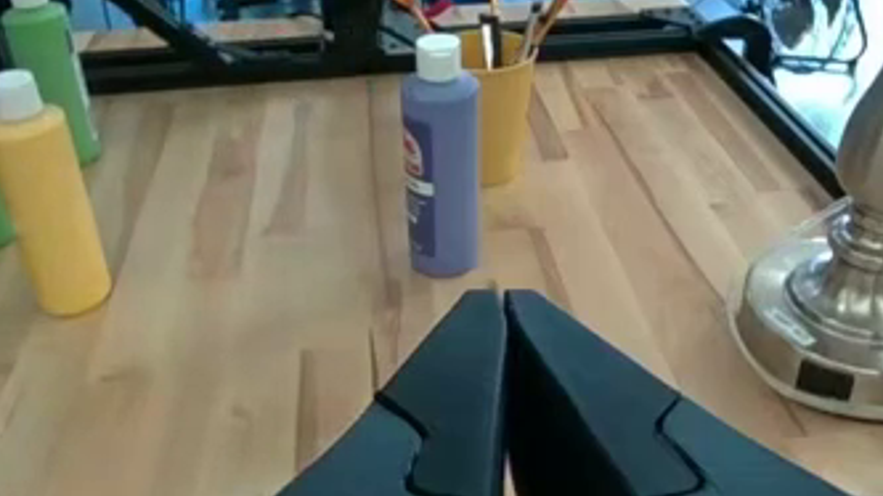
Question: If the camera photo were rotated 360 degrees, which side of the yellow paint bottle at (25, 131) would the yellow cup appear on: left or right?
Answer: right

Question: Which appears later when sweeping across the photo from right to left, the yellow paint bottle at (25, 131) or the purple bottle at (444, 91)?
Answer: the yellow paint bottle

